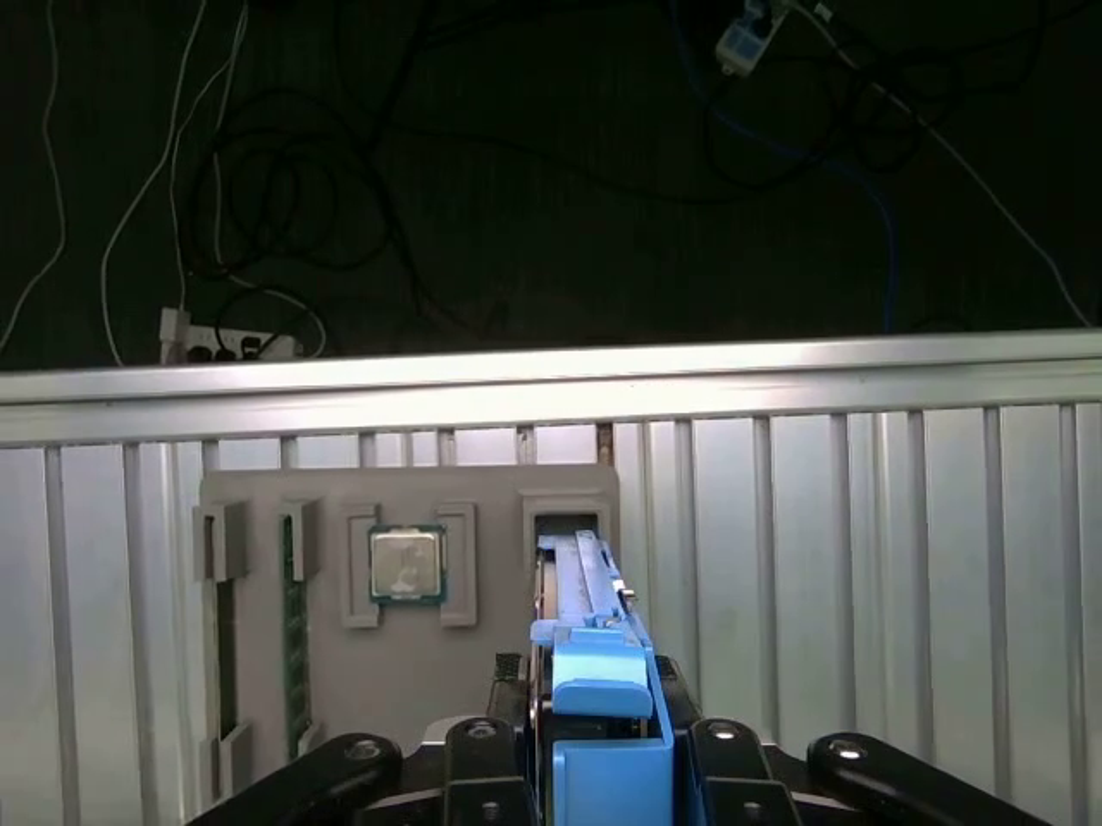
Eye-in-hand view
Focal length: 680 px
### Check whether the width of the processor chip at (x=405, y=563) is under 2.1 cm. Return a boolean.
false

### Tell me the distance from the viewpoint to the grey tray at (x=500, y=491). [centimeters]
33.7 cm

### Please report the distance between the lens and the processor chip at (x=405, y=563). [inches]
12.8 in

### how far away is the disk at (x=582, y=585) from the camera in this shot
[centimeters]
19.6 cm

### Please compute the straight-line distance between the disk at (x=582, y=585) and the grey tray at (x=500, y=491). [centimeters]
14.6 cm

